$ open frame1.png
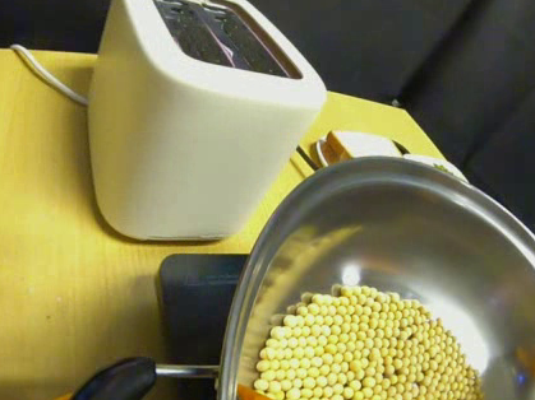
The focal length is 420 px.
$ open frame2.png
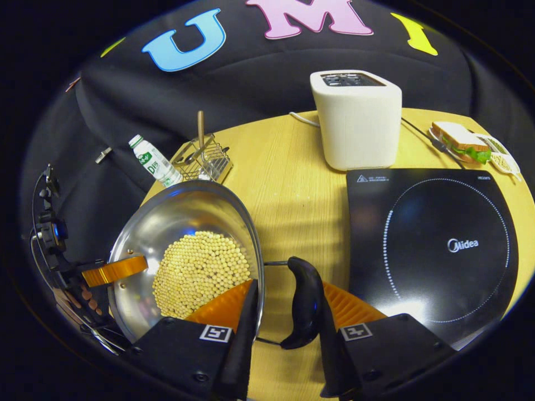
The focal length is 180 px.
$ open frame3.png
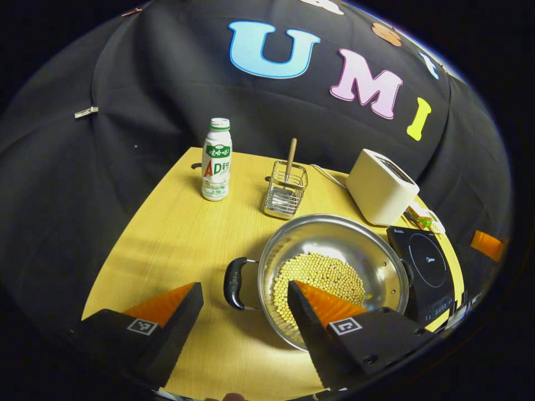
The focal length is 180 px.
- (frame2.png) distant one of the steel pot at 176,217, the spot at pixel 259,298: the steel pot at 176,217
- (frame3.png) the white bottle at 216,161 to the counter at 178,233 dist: 177 millimetres
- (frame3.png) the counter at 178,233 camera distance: 294 millimetres
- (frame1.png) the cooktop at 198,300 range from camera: 241 millimetres
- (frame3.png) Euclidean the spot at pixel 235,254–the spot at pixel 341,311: 233 millimetres
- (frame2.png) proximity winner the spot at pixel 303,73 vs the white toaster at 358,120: the white toaster at 358,120
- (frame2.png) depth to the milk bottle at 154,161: 386 millimetres
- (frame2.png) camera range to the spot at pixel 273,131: 485 millimetres
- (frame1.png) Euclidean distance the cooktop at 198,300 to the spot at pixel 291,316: 64 millimetres
